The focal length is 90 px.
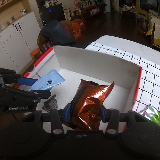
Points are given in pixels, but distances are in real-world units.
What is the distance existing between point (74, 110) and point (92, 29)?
95.36 inches

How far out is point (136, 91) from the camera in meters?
0.142

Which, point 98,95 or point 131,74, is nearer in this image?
point 98,95

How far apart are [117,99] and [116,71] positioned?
0.271 ft

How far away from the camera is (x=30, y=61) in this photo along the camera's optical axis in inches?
63.73

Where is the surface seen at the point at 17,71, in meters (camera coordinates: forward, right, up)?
(1.455, -1.197, 0.180)

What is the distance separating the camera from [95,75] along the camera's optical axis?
291mm

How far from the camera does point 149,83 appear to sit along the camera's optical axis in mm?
251

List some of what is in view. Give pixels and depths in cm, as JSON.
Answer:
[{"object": "shiny copper-orange bag", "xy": [90, 102], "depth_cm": 11.9}]

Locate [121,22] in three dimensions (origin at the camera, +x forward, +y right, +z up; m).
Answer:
(2.257, 1.273, 1.855)

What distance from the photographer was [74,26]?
5.597 ft

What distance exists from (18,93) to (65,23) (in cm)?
86.3

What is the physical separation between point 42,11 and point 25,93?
216.1 cm

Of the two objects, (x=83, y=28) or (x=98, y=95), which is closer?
(x=98, y=95)

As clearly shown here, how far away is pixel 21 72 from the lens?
1539 millimetres

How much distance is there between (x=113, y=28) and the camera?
2.002m

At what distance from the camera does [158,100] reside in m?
0.210

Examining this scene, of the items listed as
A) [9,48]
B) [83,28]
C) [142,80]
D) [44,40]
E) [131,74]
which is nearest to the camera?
[131,74]
